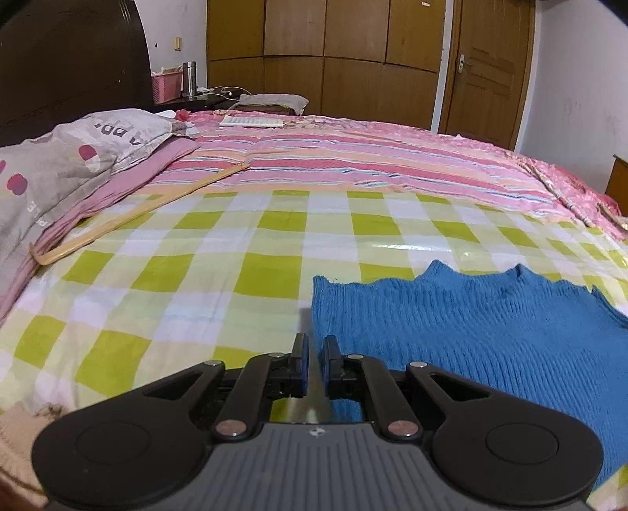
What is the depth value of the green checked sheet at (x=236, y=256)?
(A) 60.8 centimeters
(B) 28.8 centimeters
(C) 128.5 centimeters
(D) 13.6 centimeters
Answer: B
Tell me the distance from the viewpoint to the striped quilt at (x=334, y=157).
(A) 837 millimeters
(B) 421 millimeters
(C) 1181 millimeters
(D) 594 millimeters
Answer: D
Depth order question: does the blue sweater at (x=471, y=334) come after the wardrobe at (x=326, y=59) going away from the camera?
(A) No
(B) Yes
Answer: A
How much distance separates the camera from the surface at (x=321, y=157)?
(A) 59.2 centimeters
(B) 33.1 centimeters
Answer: A
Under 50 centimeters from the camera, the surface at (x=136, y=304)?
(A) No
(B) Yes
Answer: B
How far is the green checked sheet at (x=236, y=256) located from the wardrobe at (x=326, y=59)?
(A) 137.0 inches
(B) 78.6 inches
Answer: B
